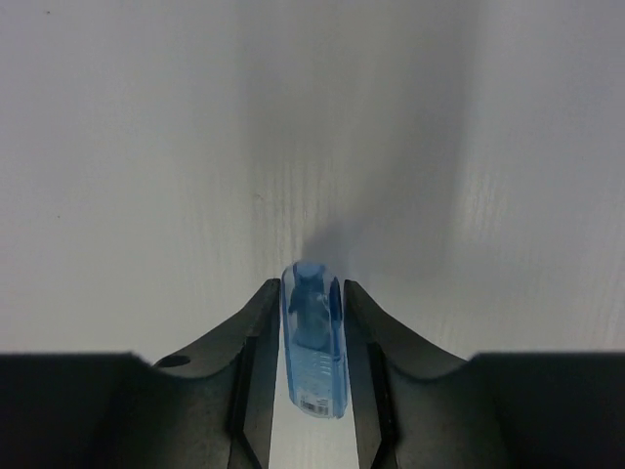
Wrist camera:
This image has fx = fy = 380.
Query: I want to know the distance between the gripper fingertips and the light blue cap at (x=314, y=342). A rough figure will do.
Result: 0.02 m
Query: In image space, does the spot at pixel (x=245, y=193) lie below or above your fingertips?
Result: above
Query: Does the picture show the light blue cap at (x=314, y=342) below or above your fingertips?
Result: below
